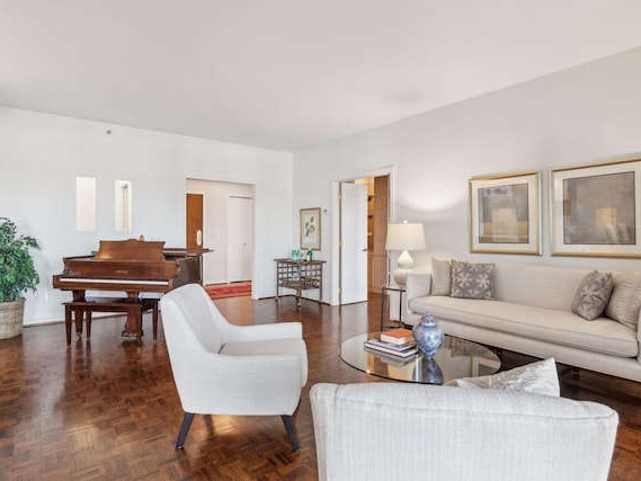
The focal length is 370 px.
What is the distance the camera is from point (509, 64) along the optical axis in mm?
3388

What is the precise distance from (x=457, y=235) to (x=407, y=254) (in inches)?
25.4

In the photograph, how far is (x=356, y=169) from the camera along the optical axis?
18.9ft

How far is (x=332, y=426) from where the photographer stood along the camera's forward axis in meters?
0.84

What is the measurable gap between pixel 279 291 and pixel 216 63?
14.8 feet

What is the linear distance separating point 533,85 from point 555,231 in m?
1.47

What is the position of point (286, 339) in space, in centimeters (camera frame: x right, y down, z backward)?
(-24, 69, -261)

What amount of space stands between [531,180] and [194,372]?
3549 millimetres

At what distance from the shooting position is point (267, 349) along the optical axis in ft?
7.84

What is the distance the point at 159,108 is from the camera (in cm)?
460

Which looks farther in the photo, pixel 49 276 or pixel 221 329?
pixel 49 276

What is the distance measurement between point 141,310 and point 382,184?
4979 millimetres

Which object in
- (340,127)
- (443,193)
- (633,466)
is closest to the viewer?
(633,466)

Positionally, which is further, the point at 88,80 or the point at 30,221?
the point at 30,221

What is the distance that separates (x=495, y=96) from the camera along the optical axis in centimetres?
404

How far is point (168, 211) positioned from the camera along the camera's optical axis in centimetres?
576

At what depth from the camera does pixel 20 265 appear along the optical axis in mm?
4301

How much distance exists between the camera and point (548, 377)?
3.67 feet

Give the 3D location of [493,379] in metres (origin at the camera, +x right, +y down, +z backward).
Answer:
(0.58, 0.46, -1.25)

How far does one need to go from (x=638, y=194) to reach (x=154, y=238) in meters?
5.74

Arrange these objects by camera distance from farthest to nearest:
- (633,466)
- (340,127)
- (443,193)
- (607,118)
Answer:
(340,127) → (443,193) → (607,118) → (633,466)

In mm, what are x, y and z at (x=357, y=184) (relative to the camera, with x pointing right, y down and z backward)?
(650, -987, -6550)

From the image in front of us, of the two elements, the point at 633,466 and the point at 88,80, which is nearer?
the point at 633,466
